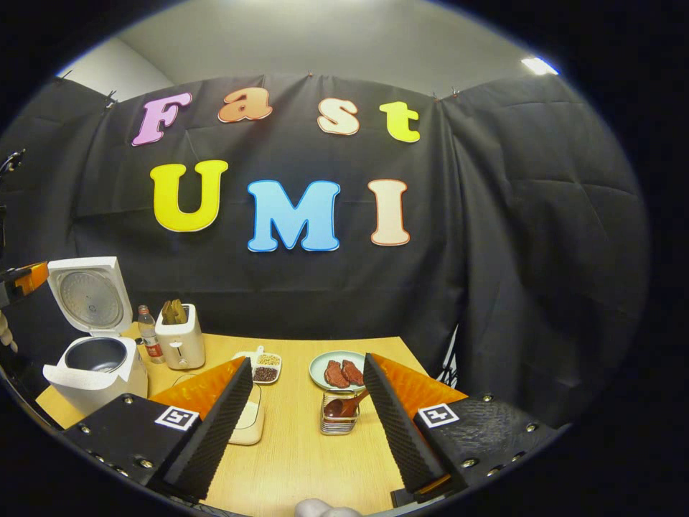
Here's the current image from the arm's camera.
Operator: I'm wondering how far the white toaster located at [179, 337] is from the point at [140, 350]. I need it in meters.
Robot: 0.276 meters.
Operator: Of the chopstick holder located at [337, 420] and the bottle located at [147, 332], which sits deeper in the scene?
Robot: The bottle.
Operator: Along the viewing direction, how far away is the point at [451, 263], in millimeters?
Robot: 931 millimeters.
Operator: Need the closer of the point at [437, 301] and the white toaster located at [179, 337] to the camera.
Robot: The white toaster located at [179, 337].
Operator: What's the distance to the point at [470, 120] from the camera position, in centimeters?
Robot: 81.6 centimeters.
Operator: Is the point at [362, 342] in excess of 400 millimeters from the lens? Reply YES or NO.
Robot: YES.
